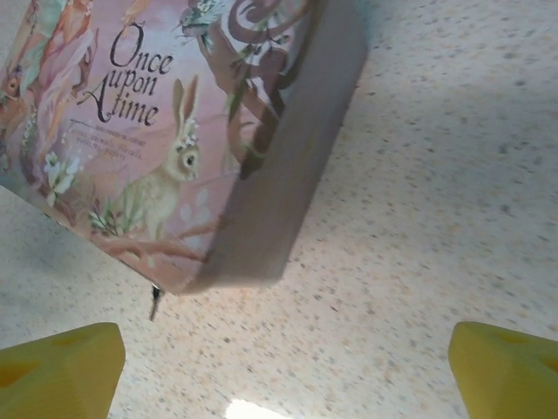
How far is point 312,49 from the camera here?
0.16m

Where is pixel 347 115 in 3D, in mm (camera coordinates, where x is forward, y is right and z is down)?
(218, 43, -62)

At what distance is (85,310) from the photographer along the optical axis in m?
0.29

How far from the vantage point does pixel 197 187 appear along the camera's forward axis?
15.1cm

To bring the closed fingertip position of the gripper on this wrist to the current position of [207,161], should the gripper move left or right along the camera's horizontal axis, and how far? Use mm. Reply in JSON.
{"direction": "left", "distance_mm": 34}

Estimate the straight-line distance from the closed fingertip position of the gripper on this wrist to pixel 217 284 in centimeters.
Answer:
7.1

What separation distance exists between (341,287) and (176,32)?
6.53 inches

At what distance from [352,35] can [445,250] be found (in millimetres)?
129

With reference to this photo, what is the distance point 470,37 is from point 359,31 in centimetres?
6.3

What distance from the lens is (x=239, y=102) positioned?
149 millimetres

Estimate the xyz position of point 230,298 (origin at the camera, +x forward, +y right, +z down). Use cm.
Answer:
(23.2, -3.4, 5.8)

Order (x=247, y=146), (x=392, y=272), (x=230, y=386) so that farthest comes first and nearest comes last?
(x=230, y=386)
(x=392, y=272)
(x=247, y=146)

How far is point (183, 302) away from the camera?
24.8 centimetres

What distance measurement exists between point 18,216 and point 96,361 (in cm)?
37.5

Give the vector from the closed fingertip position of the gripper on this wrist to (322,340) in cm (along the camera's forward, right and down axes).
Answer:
(10.6, 2.3, 4.0)

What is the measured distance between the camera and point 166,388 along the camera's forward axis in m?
0.24

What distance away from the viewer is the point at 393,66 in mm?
210

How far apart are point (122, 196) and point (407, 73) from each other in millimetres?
178

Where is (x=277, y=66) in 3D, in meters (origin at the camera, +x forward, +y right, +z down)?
(0.145, -0.001, -0.062)

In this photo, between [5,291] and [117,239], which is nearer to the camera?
[117,239]

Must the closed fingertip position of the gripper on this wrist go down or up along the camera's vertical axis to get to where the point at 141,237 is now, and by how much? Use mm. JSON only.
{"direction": "up", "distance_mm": 23}

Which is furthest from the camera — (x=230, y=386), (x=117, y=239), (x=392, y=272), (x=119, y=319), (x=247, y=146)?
(x=119, y=319)

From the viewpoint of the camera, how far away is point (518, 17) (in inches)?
7.25

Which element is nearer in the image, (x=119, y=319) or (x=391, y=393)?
(x=391, y=393)

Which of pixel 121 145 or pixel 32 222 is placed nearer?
pixel 121 145

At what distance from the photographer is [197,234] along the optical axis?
0.481 feet

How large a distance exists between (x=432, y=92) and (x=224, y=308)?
0.617ft
